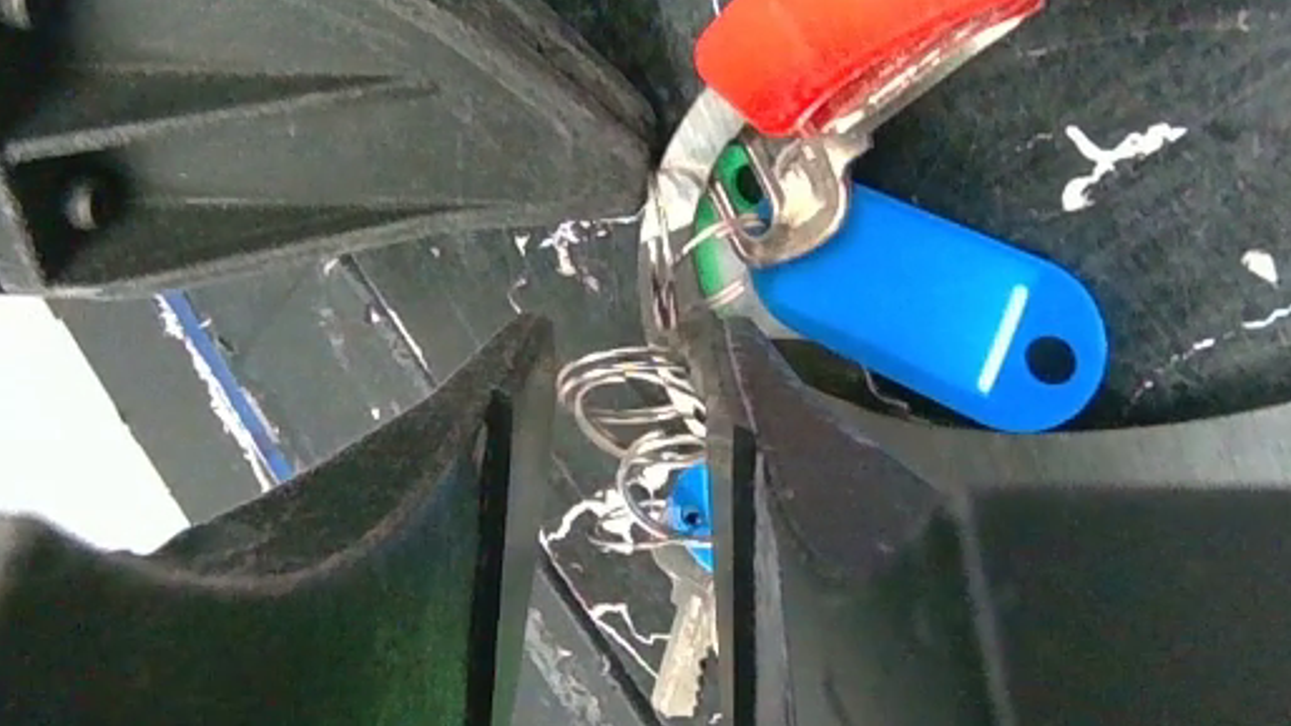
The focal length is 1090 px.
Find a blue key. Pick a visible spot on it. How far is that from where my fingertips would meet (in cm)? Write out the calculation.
Where the fingertips would meet: at (622, 339), depth: about 14.9 cm
Blue key: at (918, 297), depth: about 13.5 cm
Ahead = object depth - fingertip depth = 13.5 - 14.9 = -1.4 cm
Right of the fingertips: about 3.7 cm
Down from the fingertips: about -0.7 cm
Straight-line distance = sqrt(ahead^2 + right^2 + down^2) = sqrt((-1.4)^2 + 3.7^2 + (-0.7)^2) = 4.0 cm
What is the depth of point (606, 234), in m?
0.174
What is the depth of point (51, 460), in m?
0.342
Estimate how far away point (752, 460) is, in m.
0.092
